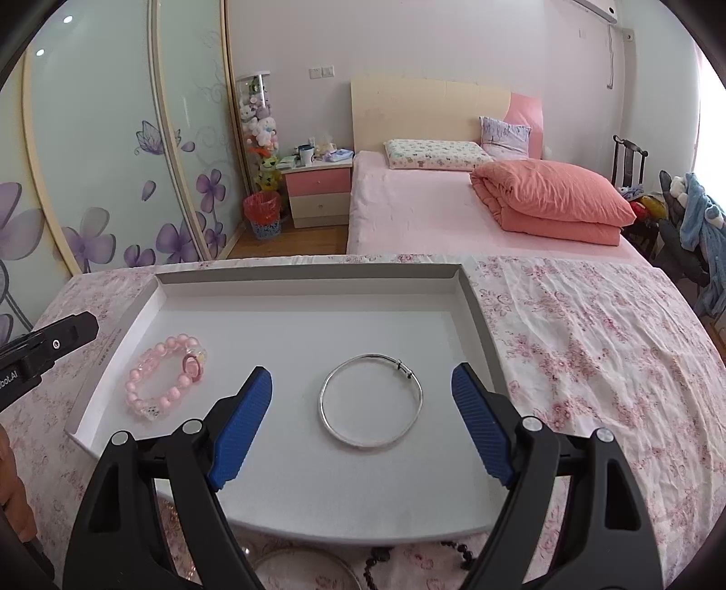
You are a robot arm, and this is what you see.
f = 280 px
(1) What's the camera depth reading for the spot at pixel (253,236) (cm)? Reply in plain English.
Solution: Along the camera's viewing axis, the spot at pixel (253,236) is 193.8 centimetres out.
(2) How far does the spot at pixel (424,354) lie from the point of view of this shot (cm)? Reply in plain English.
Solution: The scene depth at the spot at pixel (424,354) is 20.9 centimetres.
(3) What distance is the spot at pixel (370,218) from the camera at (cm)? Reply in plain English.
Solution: Along the camera's viewing axis, the spot at pixel (370,218) is 107.7 centimetres out.
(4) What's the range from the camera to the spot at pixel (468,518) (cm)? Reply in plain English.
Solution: Looking through the camera, the spot at pixel (468,518) is about 11.3 centimetres away.
